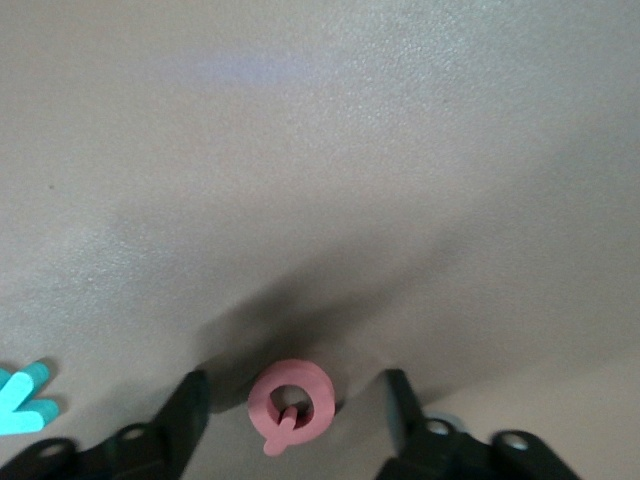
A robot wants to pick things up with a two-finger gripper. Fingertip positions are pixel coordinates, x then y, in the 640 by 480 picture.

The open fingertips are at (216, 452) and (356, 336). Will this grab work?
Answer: Yes

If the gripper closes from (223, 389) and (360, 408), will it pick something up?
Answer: Yes

